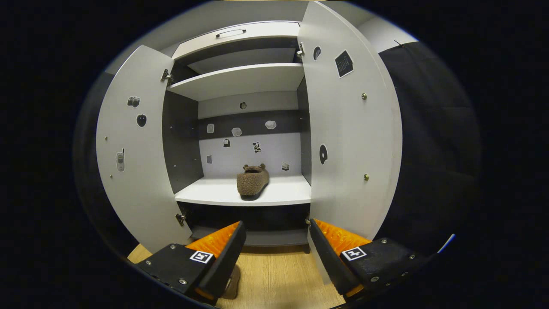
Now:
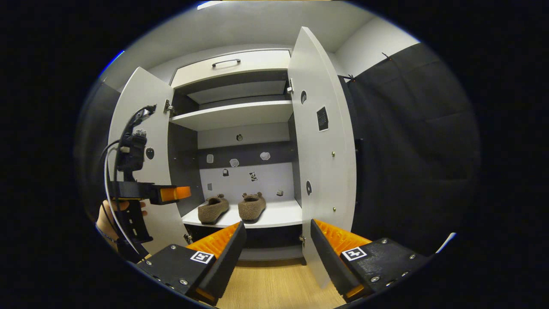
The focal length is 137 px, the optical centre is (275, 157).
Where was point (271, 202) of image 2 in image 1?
[275, 177]
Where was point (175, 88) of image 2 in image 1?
[176, 59]
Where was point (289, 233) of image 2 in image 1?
[294, 214]
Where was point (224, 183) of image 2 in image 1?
[225, 155]
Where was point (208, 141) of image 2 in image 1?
[209, 110]
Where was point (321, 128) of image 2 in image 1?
[342, 73]
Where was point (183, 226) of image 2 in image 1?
[176, 204]
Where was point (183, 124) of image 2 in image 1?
[182, 93]
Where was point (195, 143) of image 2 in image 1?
[195, 114]
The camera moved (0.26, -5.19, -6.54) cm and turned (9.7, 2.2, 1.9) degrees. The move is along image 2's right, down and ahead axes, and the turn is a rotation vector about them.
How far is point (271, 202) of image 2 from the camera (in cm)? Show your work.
Same point in image 1: (275, 177)
Lens distortion: too large to triangulate
Estimated depth ~ 64.8 cm
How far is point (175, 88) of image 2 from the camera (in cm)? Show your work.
Same point in image 1: (176, 59)
Lens distortion: too large to triangulate
Estimated depth ~ 42.4 cm
